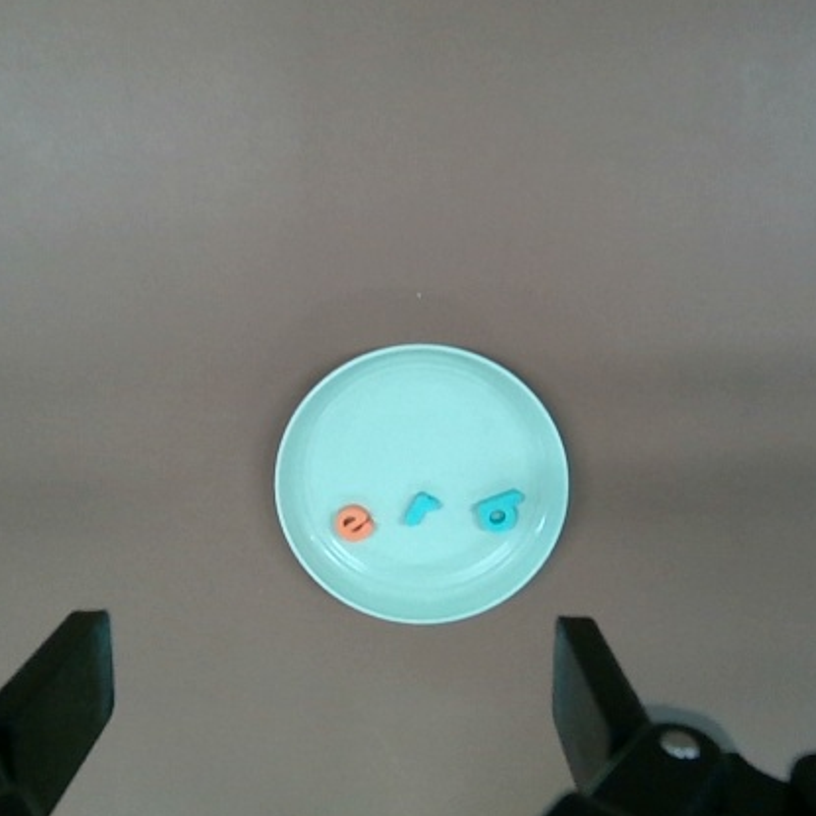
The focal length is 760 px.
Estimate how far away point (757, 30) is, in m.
0.473
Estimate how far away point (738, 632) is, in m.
0.548
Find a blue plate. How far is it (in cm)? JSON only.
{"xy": [421, 470], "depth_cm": 53.2}
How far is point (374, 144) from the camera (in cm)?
49.6
